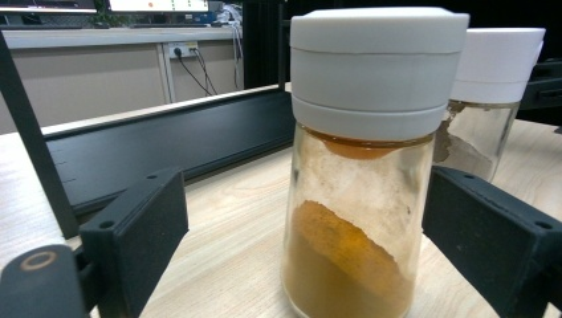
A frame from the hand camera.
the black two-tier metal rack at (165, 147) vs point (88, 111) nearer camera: black two-tier metal rack at (165, 147)
